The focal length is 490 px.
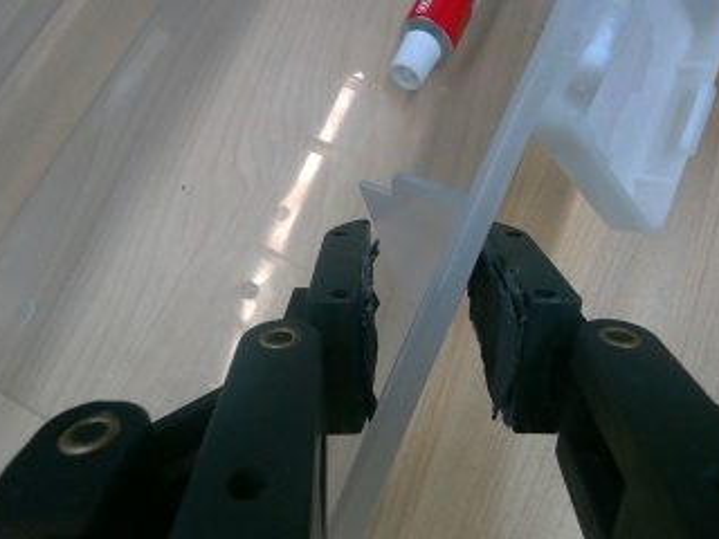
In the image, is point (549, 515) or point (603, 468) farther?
point (549, 515)

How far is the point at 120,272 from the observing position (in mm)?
191

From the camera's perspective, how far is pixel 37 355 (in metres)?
0.187

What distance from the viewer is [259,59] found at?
0.209 meters

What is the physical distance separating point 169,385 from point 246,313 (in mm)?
36

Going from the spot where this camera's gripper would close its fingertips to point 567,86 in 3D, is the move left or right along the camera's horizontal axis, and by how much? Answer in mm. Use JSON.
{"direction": "right", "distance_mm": 20}

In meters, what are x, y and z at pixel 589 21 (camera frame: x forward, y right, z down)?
(0.078, 0.038, -0.041)

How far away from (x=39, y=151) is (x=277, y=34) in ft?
0.367

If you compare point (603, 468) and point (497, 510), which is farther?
point (497, 510)

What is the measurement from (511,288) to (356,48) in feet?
0.517

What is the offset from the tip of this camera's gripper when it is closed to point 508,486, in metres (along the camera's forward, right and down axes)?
(0.038, 0.030, 0.066)

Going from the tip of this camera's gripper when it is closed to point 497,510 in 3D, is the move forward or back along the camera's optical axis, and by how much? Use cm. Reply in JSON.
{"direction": "forward", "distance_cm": 3.7}

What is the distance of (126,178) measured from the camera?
20.2 cm

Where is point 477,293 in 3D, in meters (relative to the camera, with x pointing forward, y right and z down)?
(0.096, 0.024, 0.005)

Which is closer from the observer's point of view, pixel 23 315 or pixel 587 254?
pixel 587 254

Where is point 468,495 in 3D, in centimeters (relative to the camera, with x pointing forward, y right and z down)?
(15.0, 3.4, 7.1)

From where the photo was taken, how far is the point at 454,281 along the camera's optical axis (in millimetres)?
77

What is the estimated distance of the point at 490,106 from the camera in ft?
0.611

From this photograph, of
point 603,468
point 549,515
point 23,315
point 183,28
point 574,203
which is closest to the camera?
point 603,468

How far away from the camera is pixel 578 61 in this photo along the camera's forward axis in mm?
79

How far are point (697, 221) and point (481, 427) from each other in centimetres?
10.4

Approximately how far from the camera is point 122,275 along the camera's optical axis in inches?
7.49

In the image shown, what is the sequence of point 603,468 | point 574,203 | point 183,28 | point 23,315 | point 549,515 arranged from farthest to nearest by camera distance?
1. point 183,28
2. point 23,315
3. point 574,203
4. point 549,515
5. point 603,468

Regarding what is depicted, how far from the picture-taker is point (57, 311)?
0.190 m

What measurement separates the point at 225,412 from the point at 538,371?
0.048 metres

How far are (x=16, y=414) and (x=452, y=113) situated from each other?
0.641ft

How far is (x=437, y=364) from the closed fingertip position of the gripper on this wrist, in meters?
0.061
